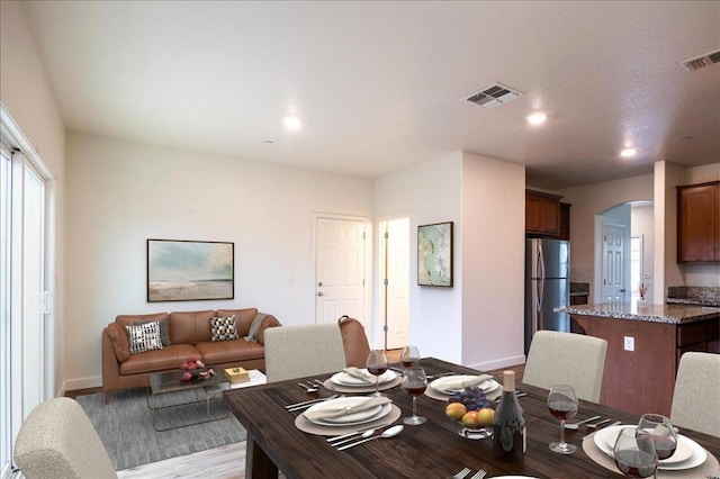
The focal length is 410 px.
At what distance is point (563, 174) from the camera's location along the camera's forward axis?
19.8 ft

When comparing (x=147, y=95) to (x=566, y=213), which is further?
(x=566, y=213)

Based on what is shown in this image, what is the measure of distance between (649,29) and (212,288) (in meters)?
4.74

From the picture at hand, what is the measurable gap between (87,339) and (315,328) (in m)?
3.48

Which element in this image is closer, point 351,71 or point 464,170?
point 351,71

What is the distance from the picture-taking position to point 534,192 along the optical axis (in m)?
5.99

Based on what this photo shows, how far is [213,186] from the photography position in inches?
203

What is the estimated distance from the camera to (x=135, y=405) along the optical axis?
3.72 meters

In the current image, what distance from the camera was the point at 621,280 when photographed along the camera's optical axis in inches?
289

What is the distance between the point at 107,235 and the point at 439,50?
399 centimetres

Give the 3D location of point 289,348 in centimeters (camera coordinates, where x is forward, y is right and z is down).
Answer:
(211, -36, 56)

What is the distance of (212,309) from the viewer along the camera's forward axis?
503 cm

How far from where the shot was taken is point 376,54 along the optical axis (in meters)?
2.63

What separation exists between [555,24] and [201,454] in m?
3.43

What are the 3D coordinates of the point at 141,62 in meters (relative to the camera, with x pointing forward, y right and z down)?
(2.79, -1.49, -1.20)

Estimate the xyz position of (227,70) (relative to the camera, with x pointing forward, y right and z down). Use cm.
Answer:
(288, -93, -119)

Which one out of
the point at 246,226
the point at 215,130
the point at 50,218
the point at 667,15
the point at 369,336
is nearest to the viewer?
the point at 667,15

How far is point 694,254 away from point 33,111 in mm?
6815

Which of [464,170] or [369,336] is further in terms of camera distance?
[369,336]

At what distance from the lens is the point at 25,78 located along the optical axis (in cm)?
236

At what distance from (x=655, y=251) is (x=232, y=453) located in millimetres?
5348

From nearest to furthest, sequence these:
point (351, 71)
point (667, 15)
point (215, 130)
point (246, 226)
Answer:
point (667, 15) < point (351, 71) < point (215, 130) < point (246, 226)

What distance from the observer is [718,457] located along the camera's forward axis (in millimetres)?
1077
